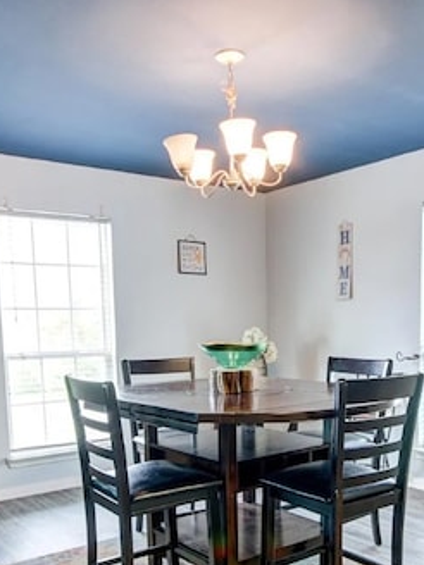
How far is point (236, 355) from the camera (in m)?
2.46
